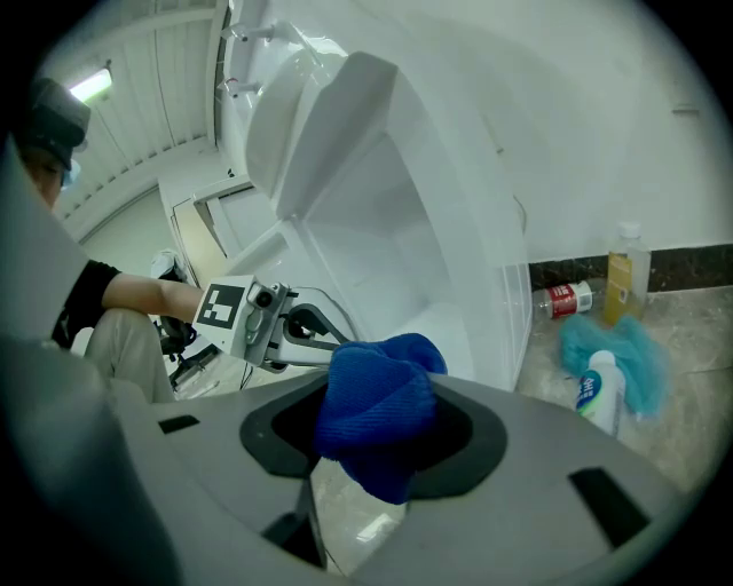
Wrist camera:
[request] Give the 3D distance separating point (254,339) and point (451,309).
[reply] 35 cm
[request] i need the depth for point (451,309)
[reply] 35 cm
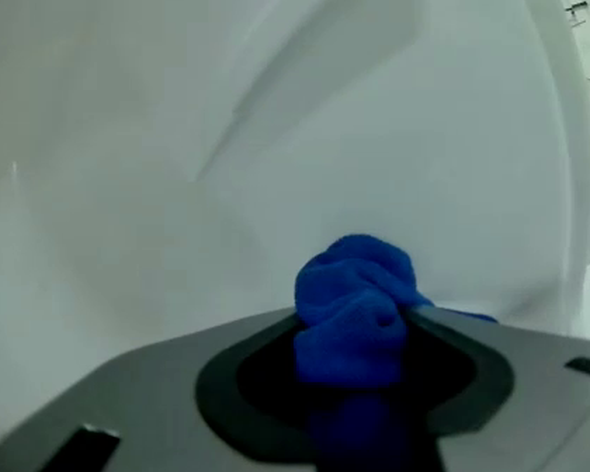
[request] Give the 3D distance separating point (302,313) and point (343,294).
[reply] 2 cm
[request] i need the depth for point (302,313)
[reply] 9 cm
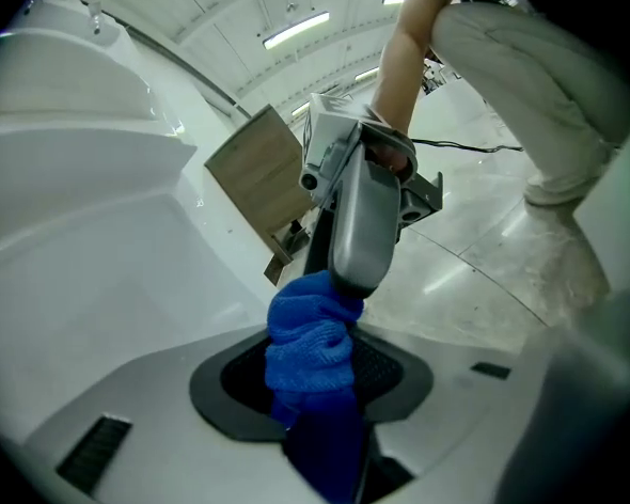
[request] Give the 3D distance separating point (426,298) and point (293,376).
[reply] 31 cm
[request] i need the depth for point (315,123)
[reply] 11 cm
